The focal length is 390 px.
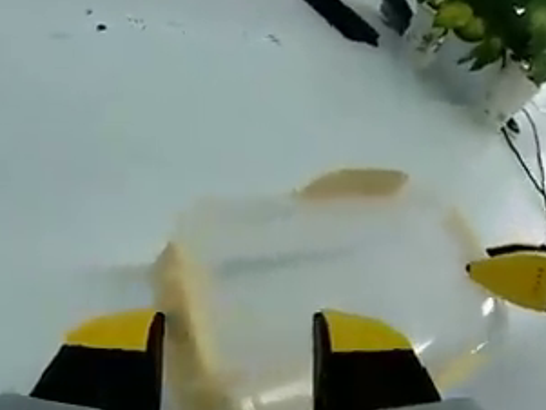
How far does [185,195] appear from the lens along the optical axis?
0.24m

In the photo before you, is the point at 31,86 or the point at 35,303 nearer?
the point at 35,303

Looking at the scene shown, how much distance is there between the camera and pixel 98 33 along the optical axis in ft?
1.01

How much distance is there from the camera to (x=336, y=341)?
0.10m

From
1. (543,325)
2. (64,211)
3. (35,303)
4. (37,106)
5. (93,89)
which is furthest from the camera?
(543,325)

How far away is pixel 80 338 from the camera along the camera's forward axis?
8.8cm

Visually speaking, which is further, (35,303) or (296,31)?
(296,31)

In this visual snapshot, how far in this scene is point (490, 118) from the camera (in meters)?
0.55

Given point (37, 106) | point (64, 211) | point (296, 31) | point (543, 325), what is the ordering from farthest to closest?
point (296, 31), point (543, 325), point (37, 106), point (64, 211)

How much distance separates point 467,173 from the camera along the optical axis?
0.43m

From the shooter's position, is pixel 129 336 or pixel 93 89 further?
pixel 93 89

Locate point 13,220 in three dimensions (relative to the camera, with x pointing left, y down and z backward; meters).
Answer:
(0.141, 0.014, -0.177)

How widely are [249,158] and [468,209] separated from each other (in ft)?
0.82

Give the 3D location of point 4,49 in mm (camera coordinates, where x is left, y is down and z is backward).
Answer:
(225, -121, -244)

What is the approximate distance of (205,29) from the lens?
1.270ft

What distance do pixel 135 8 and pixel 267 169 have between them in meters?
0.25

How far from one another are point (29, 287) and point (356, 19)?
610 millimetres

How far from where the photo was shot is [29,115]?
0.22 meters

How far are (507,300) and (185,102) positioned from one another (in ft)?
0.87

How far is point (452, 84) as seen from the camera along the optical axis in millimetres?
575

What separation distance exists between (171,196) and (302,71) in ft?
0.80

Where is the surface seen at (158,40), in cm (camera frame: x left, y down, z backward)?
(11.1, -15.8, -33.7)

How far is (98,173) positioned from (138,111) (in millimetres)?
70
